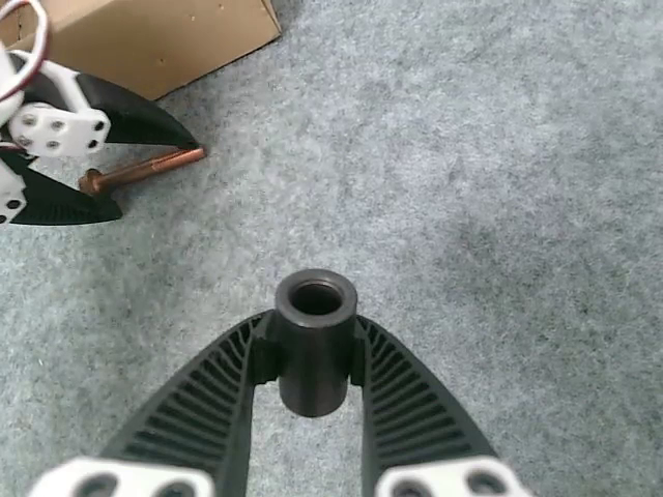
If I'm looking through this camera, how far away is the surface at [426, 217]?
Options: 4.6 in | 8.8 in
8.8 in
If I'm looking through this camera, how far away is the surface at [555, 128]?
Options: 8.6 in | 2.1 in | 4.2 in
8.6 in
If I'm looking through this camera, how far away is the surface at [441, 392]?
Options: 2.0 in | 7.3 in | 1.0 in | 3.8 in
3.8 in
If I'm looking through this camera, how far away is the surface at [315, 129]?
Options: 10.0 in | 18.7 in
10.0 in
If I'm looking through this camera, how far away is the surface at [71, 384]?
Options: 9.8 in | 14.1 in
9.8 in
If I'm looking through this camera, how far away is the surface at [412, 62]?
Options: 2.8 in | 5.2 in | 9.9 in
9.9 in
